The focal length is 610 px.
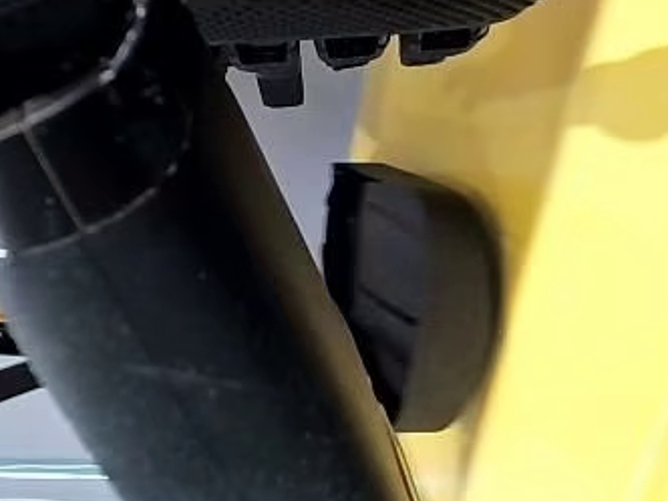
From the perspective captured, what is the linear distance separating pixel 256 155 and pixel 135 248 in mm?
16

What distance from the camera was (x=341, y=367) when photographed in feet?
0.221

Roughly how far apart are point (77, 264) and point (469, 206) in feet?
0.853

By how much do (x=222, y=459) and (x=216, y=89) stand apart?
0.036m

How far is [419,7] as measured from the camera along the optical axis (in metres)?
0.072

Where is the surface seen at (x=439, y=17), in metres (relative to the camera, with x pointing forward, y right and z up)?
(0.077, 0.014, 0.030)

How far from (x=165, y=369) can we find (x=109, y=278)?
1.1 cm

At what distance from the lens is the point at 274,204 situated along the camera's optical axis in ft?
0.201

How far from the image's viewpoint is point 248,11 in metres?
0.068

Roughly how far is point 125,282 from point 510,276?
0.235m

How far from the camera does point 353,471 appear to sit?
69mm

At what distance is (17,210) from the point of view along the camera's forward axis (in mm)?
47

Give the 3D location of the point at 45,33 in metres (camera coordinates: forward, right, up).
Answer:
(0.050, -0.026, 0.019)

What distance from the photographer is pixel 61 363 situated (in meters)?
0.055

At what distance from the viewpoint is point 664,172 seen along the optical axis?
0.599 ft

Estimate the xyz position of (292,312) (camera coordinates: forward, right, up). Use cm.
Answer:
(6.1, -0.4, -0.6)

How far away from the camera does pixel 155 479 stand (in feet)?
0.204
